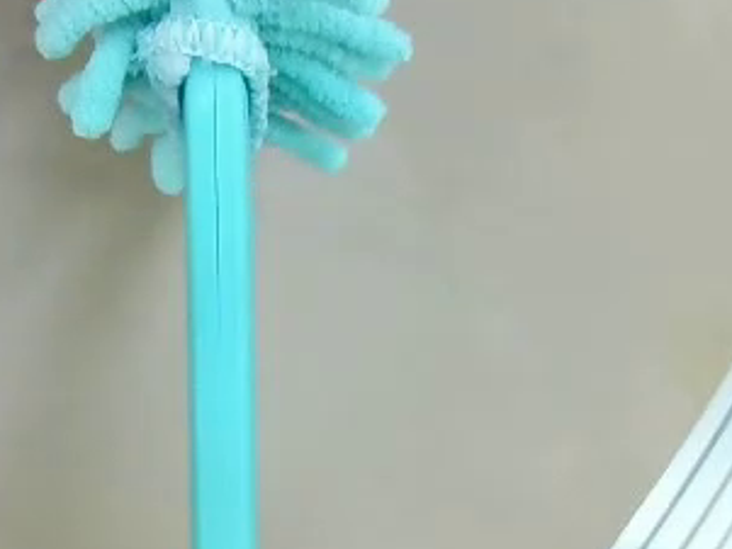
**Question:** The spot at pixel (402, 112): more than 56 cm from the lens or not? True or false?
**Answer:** false

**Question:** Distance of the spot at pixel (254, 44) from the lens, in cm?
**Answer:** Its depth is about 12.8 cm.

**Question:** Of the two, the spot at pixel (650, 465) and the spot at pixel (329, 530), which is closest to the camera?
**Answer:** Pretty sure it's the spot at pixel (329, 530).

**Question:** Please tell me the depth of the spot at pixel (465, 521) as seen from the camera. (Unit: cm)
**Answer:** I'd say 32.8 cm.

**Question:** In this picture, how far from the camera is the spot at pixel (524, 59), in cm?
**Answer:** Roughly 34.9 cm from the viewpoint.

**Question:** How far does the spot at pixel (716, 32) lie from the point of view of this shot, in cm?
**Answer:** Maybe 39.4 cm.

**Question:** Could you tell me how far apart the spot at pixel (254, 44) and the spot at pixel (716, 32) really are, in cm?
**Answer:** The distance is about 33.5 cm.

